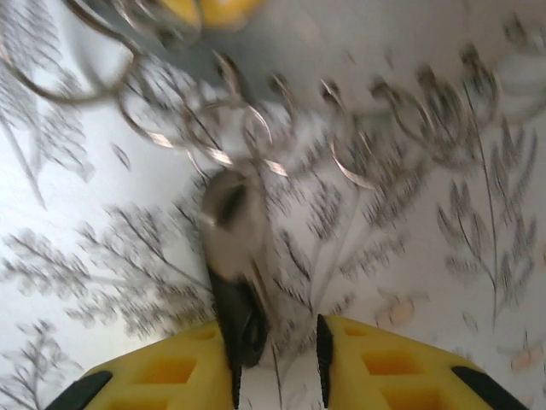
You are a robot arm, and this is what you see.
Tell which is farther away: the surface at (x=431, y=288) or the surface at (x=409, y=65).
surface at (x=431, y=288)
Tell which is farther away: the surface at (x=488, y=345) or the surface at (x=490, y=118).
surface at (x=488, y=345)
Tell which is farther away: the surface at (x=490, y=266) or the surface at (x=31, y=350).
surface at (x=490, y=266)
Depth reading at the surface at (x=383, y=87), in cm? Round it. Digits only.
8
